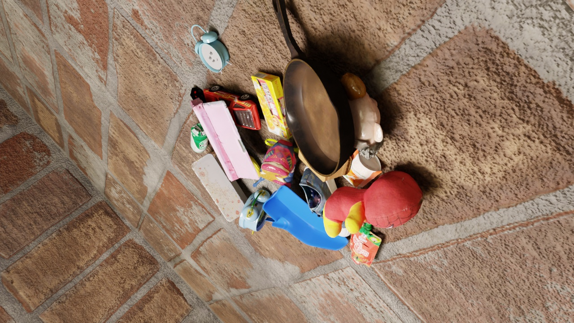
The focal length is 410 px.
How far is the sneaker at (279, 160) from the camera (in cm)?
101.4
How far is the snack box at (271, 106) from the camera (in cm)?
93.7
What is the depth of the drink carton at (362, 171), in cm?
89.4
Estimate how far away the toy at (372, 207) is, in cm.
83.6
